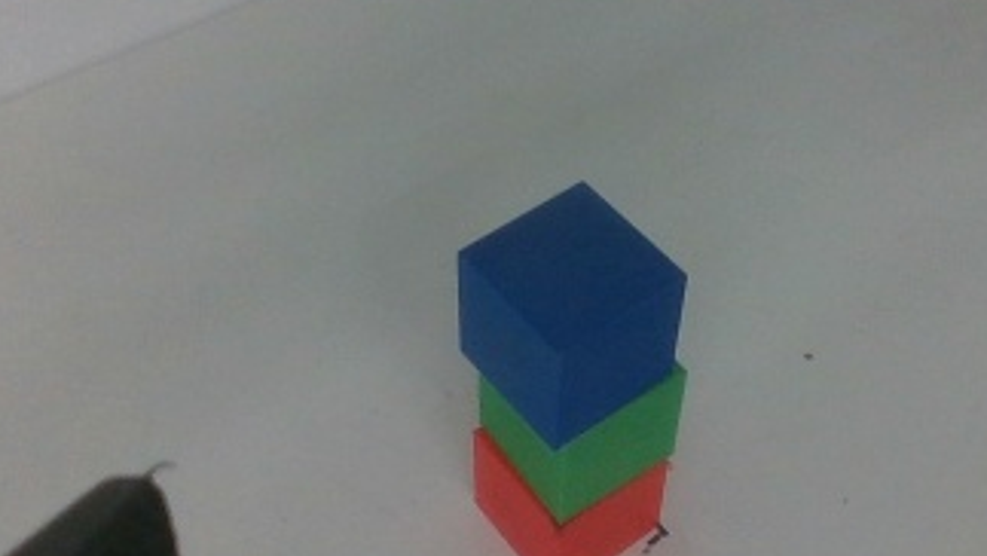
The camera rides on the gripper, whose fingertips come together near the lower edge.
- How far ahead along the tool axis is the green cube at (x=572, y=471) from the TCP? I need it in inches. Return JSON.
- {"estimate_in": 11.2}
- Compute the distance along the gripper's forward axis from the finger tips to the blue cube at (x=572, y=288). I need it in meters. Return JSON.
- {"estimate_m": 0.270}
